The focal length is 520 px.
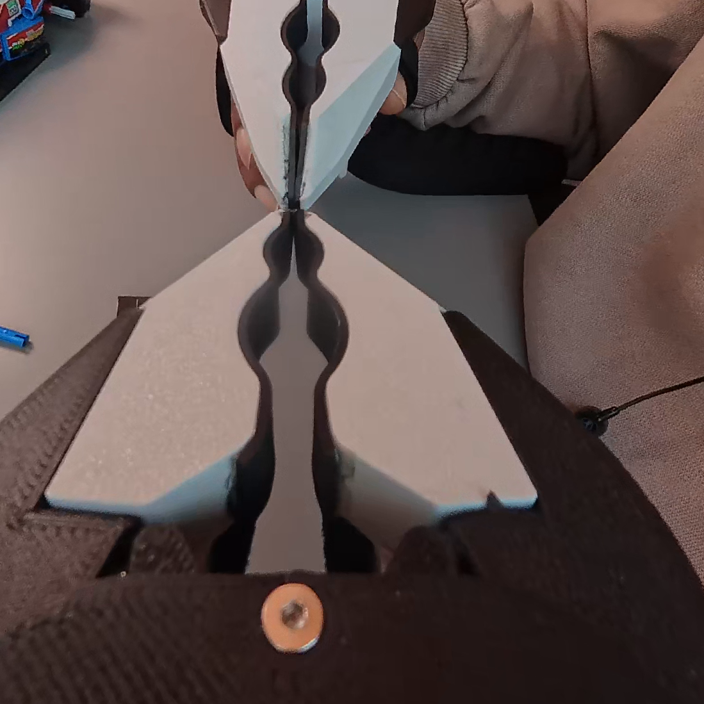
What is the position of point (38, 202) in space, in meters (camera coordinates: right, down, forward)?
(-0.156, -0.074, 0.230)

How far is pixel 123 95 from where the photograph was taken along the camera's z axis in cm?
29.2

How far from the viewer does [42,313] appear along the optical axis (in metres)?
0.203

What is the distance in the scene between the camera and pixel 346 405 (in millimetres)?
80

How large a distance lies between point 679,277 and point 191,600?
0.228 meters

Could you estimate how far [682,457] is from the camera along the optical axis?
8.11 inches

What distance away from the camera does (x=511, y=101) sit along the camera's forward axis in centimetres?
32.3

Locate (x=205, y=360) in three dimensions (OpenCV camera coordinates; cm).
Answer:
(-2.5, 0.1, 8.4)

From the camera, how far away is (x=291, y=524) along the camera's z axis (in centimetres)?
19.6

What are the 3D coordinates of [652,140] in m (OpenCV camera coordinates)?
(0.140, -0.102, 0.249)

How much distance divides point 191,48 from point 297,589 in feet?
1.300

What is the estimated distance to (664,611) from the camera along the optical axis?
0.064 meters

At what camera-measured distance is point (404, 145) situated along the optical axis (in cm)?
31.5

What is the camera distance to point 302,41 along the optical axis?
0.572 feet
